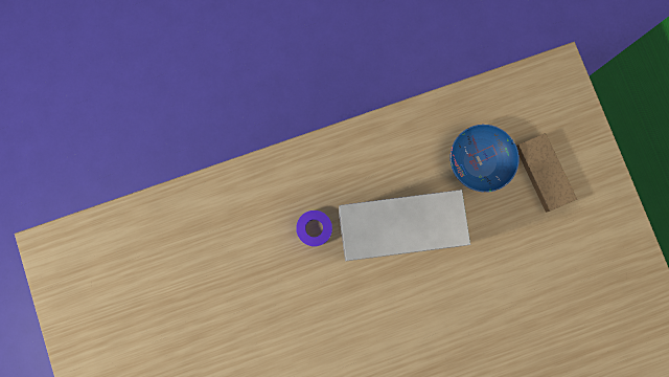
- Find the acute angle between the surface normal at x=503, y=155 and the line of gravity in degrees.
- 36 deg
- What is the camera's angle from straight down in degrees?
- 7 deg
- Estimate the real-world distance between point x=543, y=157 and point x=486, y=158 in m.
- 0.098 meters
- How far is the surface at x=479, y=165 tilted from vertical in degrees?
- 90 deg
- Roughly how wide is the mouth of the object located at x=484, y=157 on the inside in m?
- 0.118 meters
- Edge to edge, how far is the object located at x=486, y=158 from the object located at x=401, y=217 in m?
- 0.030 meters
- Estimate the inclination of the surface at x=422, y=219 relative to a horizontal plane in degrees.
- 0 deg
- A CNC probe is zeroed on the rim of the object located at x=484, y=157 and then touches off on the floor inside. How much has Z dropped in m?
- 0.033 meters
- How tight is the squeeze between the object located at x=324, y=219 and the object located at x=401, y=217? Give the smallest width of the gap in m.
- 0.015 meters
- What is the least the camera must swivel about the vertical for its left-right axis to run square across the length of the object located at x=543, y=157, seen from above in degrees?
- 22 deg
